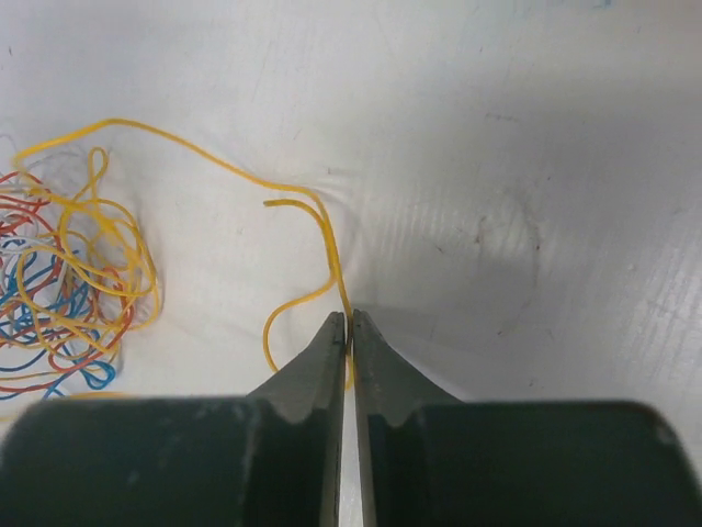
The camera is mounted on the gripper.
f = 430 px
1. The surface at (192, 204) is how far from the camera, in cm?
19.1 centimeters.
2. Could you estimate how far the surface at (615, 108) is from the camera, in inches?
4.4 inches.
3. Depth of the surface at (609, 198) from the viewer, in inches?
4.5 inches.
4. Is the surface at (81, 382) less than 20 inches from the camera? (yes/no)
Yes.
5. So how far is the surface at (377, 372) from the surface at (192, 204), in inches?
5.4 inches.
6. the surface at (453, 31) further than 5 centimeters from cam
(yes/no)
Yes.
